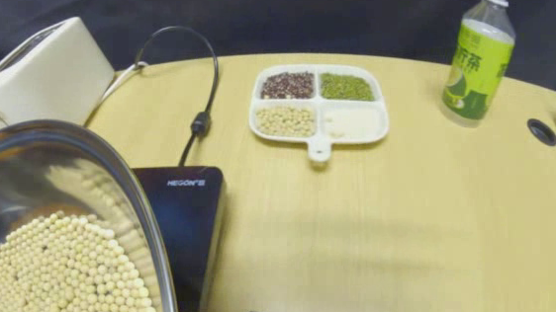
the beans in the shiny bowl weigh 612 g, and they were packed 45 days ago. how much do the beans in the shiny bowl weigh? 612 g
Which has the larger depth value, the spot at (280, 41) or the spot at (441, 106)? the spot at (280, 41)
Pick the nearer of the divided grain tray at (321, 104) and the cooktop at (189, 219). the cooktop
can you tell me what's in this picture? a light wood-look table holds a white four-part tray of beans and grains, a bottle with a green label, a black appliance with a cord, and a shiny bowl of pale round beans.
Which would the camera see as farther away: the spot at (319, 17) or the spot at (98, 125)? the spot at (319, 17)
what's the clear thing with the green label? a drink bottle
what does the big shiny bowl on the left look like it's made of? metal
